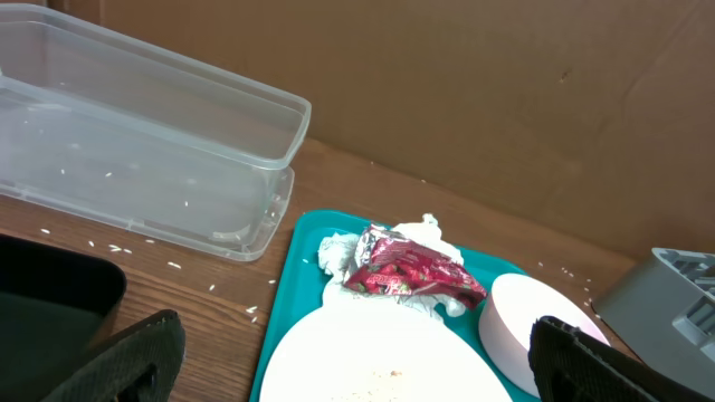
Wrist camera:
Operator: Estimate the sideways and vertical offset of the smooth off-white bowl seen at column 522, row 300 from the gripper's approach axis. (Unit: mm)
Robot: Go 151 mm to the right and 157 mm down.
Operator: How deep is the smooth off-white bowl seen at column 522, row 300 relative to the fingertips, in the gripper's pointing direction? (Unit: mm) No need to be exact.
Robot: 190 mm in the pointing direction.
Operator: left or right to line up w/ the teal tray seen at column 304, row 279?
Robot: It's left for the teal tray seen at column 304, row 279.
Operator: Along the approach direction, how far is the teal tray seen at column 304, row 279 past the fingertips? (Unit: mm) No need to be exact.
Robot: I'd say 196 mm.
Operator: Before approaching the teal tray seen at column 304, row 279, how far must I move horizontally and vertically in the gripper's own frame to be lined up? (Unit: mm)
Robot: In the end effector's frame, pointing the fingers straight at the teal tray seen at column 304, row 279 calls for a shift of 50 mm to the left and 137 mm down.
